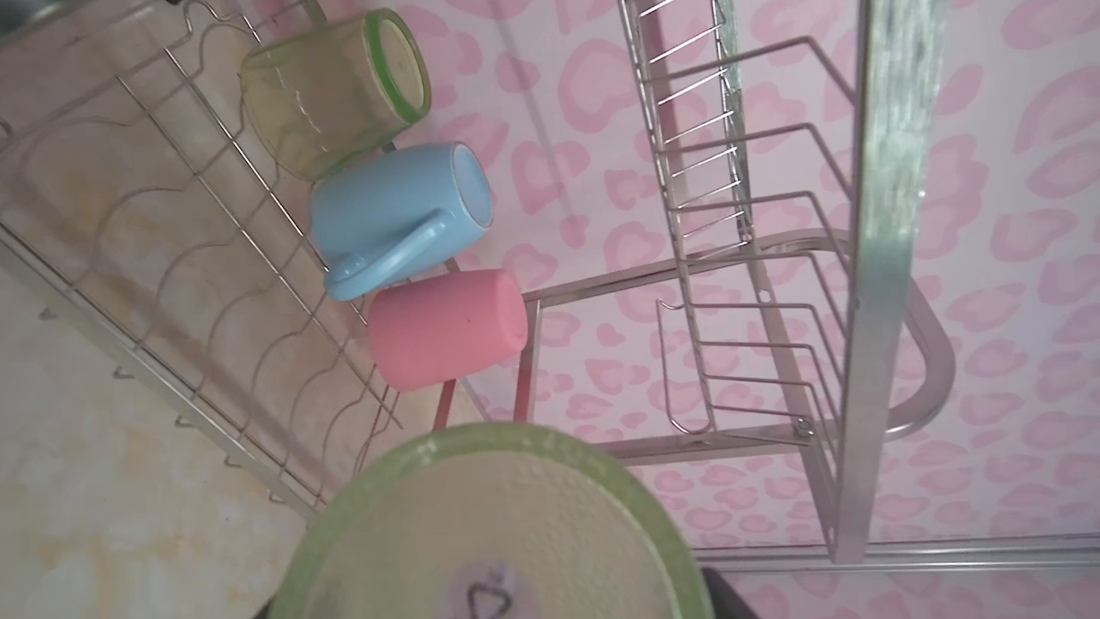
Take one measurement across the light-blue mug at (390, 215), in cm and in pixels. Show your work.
Physical span ≈ 12.0 cm
Edge pixels: (316, 246), (485, 177)
Span in pixels = √((485 − 316)² + (246 − 177)²) = 183 px
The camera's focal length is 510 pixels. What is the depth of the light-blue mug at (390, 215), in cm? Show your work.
Distance from the camera = focal length × physical span ÷ span in pixels = 510 × 12.0 ÷ 183 = 33.4 cm
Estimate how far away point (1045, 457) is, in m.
0.640
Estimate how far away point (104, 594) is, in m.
0.239
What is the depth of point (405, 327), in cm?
36.8
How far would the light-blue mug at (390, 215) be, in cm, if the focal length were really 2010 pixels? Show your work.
Distance from the camera = focal length × physical span ÷ span in pixels = 2010 × 12.0 ÷ 183 = 131.8 cm
